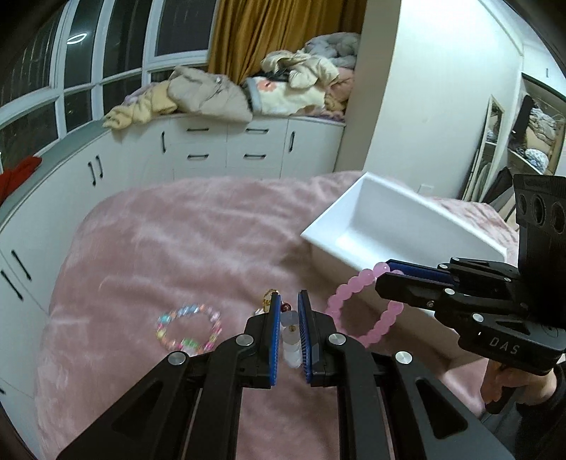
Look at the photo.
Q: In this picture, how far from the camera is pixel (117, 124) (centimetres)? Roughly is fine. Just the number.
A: 81
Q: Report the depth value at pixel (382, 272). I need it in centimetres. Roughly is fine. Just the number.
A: 14
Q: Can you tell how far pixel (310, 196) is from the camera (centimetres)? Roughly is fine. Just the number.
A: 43
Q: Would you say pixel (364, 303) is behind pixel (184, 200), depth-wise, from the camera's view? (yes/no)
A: no
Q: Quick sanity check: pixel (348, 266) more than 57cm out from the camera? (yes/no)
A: no
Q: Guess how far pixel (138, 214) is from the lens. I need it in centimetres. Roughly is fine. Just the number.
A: 32
